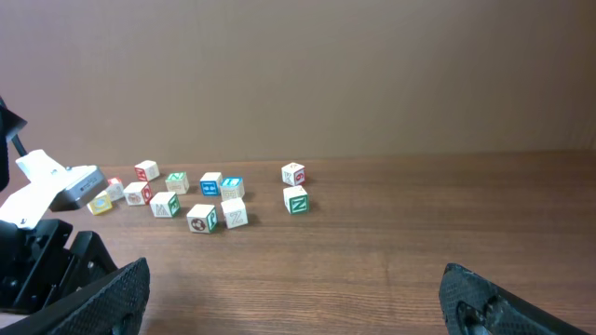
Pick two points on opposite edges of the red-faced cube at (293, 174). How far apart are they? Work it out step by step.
Physical size: about 4.1 cm
Edge pixels: (282, 175), (305, 173)
Apparent size = sqrt((305 - 282)^2 + (175 - 173)^2) = 23 px
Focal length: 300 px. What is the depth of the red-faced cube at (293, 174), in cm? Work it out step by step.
Distance = focal length * physical size / apparent size = 300 * 4.1 / 23 = 53.5 cm
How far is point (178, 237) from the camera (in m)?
0.422
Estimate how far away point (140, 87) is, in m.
0.603
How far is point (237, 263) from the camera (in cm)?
36.7
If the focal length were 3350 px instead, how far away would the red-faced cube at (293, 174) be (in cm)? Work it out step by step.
Distance = focal length * physical size / apparent size = 3350 * 4.1 / 23 = 597.2 cm
